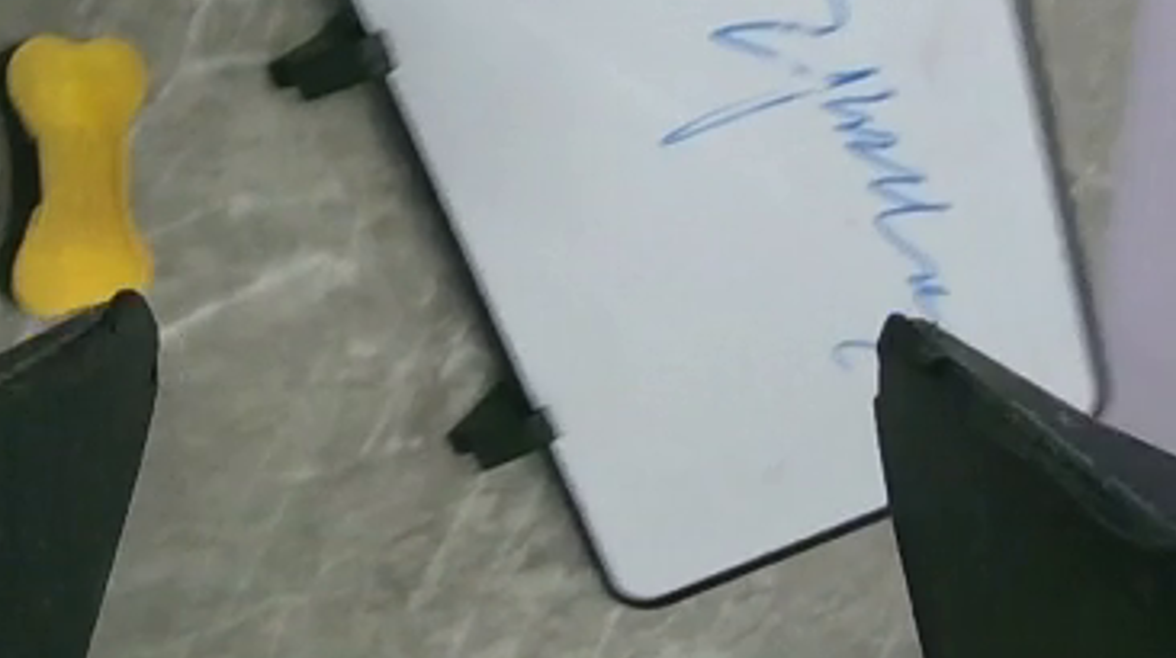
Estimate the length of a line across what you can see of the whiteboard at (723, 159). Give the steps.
Real size ~ 20.3 cm
Edge pixels: (468, 260), (1026, 40)
Apparent size = sqrt((1026 - 468)**2 + (260 - 40)**2) = 600 px
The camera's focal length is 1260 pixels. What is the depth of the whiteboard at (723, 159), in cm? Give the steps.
Distance from the camera = focal length * real size / apparent size = 1260 * 20.3 / 600 = 42.6 cm
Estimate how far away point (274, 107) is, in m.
0.39
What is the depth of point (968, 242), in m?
0.45
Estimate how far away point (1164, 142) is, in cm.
91.9
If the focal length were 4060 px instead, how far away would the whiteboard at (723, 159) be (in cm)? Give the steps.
Distance from the camera = focal length * real size / apparent size = 4060 * 20.3 / 600 = 137.4 cm
